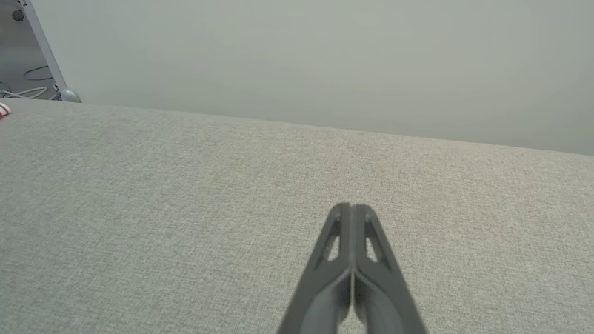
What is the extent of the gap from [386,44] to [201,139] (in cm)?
33.8

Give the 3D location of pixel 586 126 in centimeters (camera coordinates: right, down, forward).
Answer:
(47.4, -6.8, 54.1)

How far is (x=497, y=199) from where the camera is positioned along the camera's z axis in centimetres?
32.6

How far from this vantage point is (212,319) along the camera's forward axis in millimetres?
236

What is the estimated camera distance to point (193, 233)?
0.298m

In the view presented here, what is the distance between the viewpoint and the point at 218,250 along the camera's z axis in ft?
0.924

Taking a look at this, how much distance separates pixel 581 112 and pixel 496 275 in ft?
1.473

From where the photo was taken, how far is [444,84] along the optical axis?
584 millimetres

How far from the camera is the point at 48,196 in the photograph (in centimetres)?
34.7

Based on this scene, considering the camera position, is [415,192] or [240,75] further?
[240,75]

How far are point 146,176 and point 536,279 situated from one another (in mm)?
351

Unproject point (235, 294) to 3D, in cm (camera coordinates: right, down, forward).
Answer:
(-4.1, 8.7, 25.0)

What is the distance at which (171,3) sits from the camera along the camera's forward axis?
0.667m

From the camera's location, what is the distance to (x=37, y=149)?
0.418m

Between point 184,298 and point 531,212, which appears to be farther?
point 531,212

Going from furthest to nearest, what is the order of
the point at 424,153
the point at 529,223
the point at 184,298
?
the point at 424,153 > the point at 529,223 > the point at 184,298

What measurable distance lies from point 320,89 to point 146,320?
0.508 m

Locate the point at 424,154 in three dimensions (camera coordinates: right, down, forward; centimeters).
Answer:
(14.6, -1.4, 40.3)

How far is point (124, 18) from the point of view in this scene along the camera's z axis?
28.17 inches

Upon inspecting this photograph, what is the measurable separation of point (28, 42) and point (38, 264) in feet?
7.225

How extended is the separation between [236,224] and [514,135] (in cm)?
52.4

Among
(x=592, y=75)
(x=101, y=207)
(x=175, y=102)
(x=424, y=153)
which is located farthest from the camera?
(x=175, y=102)

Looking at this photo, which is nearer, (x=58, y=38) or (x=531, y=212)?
(x=531, y=212)
